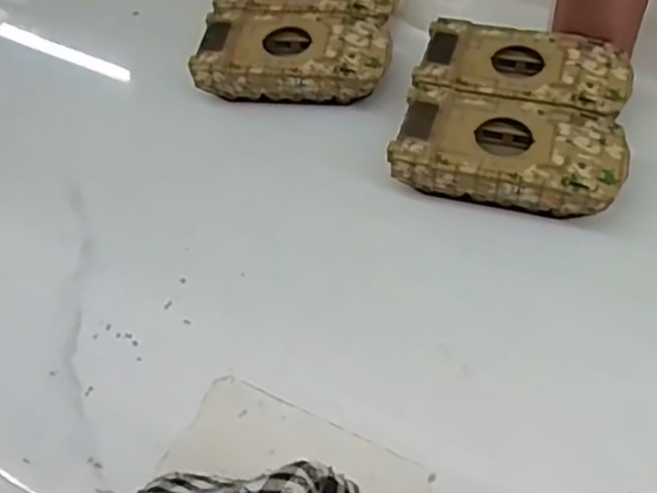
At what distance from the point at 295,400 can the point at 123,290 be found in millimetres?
94

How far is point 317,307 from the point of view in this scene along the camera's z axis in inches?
11.51

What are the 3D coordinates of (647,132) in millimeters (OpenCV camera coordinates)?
(149, -53, 332)

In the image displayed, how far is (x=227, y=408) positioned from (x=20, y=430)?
79mm

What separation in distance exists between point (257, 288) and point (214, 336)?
1.07 inches

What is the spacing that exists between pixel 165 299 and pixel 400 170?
11.4cm

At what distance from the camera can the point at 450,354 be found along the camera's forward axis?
27.7 centimetres

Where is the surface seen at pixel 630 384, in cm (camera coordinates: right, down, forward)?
(11.3, 5.1, 26.5)

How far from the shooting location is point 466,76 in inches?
13.09

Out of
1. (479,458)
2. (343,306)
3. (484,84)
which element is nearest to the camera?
(479,458)

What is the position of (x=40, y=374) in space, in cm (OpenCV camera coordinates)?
(-11.4, 5.0, 28.6)

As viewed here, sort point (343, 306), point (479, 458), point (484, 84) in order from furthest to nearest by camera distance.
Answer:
point (484, 84) > point (343, 306) > point (479, 458)

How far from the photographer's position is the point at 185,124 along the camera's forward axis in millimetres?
367

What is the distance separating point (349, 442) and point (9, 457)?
12.5cm

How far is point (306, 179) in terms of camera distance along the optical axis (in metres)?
0.337

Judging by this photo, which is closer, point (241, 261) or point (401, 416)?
point (401, 416)

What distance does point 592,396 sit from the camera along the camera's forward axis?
26.3cm

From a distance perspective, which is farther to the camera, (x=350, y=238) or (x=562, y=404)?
(x=350, y=238)

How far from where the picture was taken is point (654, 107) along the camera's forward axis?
0.341 meters

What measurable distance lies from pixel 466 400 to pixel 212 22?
0.765ft

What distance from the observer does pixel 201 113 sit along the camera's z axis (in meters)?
0.370

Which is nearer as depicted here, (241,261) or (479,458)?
(479,458)

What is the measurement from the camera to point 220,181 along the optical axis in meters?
0.339
